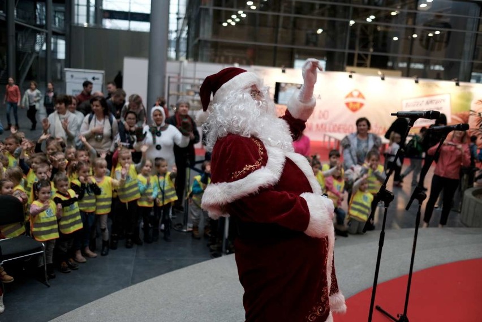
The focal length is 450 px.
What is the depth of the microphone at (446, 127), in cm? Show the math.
Opposite edges: (429, 129), (469, 126)
Actual size across the view ≈ 24.8 cm
Apparent size = √((469 − 429)² + (129 − 126)²) = 40 px
Depth = focal length × actual size ÷ apparent size = 450 × 24.8 ÷ 40 = 279.0 cm
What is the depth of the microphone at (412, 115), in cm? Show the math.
Opposite edges: (390, 115), (440, 115)
Actual size across the view ≈ 27.4 cm
Apparent size = 440 − 390 = 50 px
Depth = focal length × actual size ÷ apparent size = 450 × 27.4 ÷ 50 = 246.6 cm
